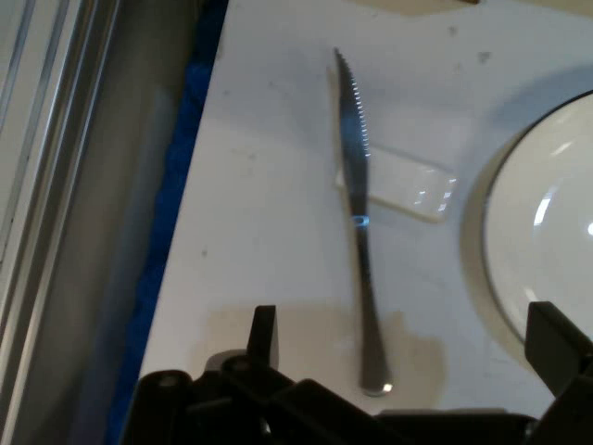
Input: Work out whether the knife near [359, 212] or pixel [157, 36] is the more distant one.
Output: pixel [157, 36]
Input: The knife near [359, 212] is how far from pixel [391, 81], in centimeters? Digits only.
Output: 9.3
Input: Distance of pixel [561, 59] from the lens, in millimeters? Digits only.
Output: 357
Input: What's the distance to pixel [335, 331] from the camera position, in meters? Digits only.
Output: 0.371
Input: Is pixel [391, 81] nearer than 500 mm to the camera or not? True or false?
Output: true
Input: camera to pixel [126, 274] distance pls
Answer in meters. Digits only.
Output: 0.676
